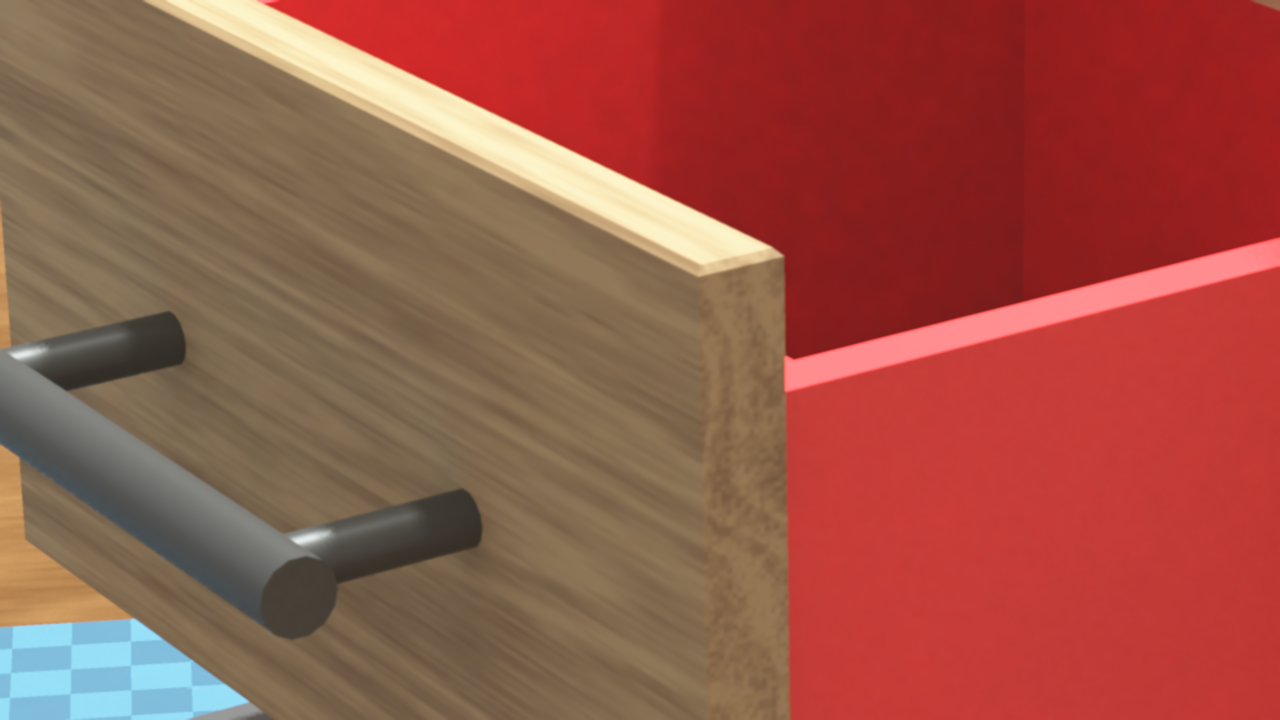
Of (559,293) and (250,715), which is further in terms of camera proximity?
(250,715)

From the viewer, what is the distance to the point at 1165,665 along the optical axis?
61.6 centimetres

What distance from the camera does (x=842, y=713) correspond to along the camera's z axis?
58.9 cm

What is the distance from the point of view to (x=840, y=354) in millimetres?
581

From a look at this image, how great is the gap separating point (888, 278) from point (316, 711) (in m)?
0.178

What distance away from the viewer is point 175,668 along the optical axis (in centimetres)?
102.2

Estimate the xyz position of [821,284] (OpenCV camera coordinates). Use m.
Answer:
(0.030, -0.013, 0.802)

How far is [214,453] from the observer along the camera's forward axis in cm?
67.8

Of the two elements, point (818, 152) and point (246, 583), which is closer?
point (246, 583)

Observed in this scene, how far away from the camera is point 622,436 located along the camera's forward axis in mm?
578

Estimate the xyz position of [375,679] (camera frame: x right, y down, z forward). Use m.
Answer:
(-0.036, 0.043, 0.649)

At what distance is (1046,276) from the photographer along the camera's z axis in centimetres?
81.9

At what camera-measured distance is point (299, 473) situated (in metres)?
0.656

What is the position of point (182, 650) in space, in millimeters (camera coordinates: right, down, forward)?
(-67, 42, 702)

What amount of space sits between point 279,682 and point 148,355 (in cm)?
5.0

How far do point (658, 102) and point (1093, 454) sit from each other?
0.621ft

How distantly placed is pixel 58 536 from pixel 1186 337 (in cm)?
20.6

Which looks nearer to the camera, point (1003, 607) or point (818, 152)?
point (1003, 607)

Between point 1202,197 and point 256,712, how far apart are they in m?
0.174

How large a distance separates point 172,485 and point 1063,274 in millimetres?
241

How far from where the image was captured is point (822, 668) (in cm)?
58.5
